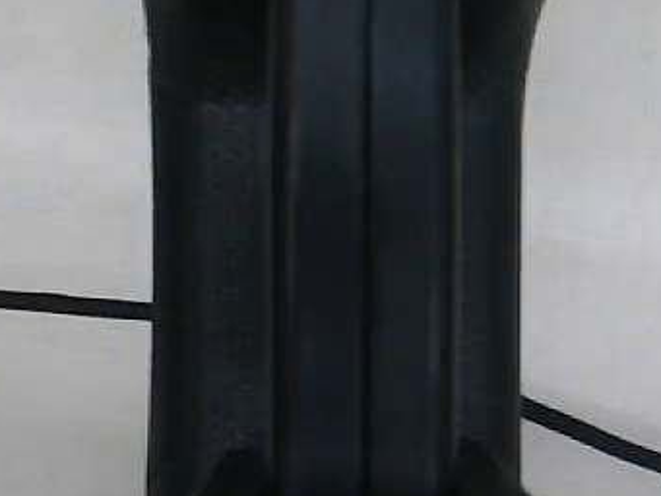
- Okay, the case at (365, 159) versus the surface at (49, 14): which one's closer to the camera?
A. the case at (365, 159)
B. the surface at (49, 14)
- A. the case at (365, 159)
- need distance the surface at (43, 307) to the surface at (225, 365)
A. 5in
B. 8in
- B. 8in
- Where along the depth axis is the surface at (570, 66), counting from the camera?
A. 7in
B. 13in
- B. 13in
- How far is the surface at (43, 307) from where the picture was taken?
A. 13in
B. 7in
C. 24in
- A. 13in
